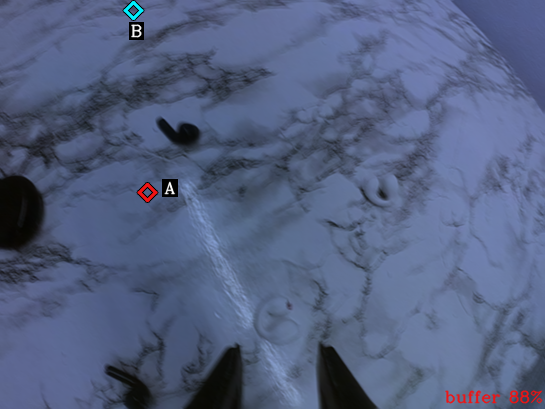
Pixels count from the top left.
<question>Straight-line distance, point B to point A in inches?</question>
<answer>around 8 inches</answer>
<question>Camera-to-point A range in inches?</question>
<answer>around 7 inches</answer>
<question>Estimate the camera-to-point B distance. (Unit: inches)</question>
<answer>around 9 inches</answer>
